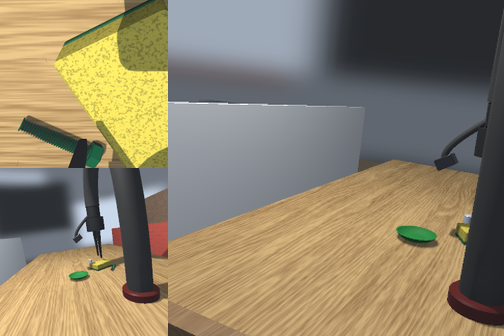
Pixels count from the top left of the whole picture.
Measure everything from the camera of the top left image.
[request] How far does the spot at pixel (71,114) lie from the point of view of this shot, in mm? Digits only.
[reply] 182
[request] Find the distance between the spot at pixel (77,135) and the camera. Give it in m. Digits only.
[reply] 0.191
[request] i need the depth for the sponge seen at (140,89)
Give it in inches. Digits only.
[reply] 5.2
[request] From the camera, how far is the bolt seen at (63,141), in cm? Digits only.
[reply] 18.1
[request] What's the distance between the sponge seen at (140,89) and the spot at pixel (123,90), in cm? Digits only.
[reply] 0.9
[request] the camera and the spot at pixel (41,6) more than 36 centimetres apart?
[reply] no
